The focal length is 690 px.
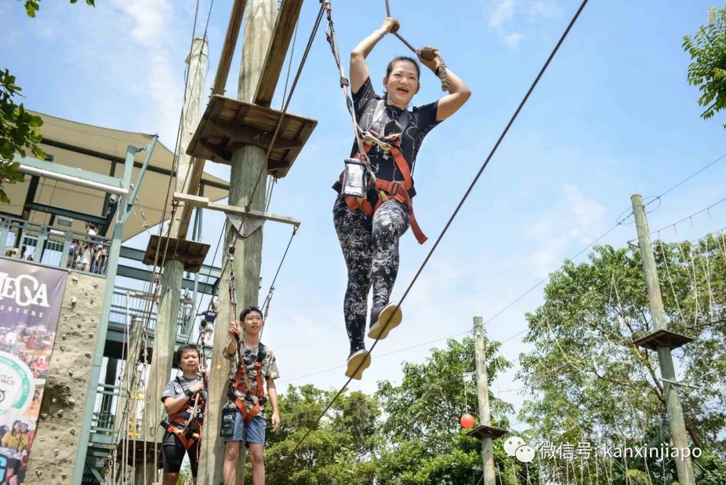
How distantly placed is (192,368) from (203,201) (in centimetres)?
127

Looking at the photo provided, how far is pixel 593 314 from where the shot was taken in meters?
20.8

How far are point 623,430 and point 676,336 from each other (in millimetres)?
11427

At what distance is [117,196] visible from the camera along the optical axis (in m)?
11.9

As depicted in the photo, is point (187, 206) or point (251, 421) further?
point (187, 206)

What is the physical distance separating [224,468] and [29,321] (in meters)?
6.62

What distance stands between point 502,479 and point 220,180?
12.7 metres

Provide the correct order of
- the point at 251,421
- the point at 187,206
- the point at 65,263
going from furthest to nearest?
the point at 65,263 → the point at 187,206 → the point at 251,421

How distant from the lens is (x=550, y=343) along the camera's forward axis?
21188 millimetres

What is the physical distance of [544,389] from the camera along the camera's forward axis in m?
20.2

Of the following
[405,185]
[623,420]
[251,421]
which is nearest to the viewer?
[405,185]

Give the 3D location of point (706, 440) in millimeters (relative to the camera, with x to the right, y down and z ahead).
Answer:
(9392, 5427, 18812)

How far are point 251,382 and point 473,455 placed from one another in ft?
59.0

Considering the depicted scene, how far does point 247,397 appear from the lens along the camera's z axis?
4.46 metres

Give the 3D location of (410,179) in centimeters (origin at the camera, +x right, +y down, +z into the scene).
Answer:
(25, -33, 367)

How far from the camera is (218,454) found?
174 inches

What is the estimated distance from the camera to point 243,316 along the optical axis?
15.0 ft

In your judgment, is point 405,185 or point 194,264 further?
point 194,264

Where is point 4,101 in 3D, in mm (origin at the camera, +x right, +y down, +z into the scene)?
(-2417, -947, 4633)

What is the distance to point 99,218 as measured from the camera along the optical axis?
41.6ft

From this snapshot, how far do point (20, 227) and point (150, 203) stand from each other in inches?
294

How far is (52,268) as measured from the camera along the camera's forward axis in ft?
33.5
